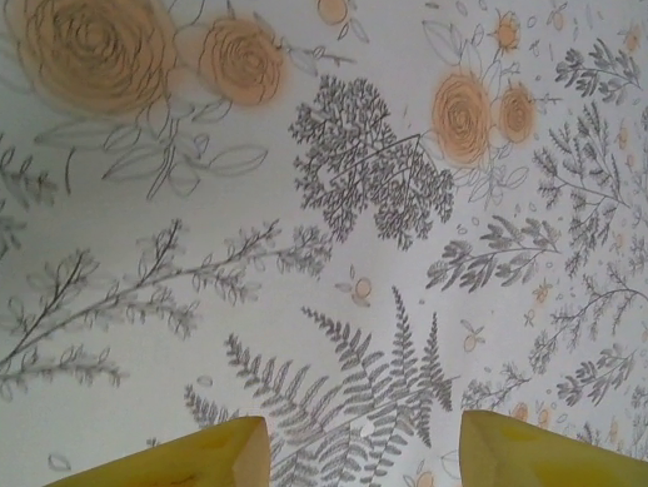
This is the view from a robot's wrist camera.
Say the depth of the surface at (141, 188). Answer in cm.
14.1 cm
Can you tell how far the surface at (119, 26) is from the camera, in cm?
13.6 cm
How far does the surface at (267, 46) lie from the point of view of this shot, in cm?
16.1 cm
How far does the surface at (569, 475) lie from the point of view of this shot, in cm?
6.8 cm
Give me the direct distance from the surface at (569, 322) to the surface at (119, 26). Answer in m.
0.269 m
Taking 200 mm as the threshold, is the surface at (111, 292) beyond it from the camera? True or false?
false
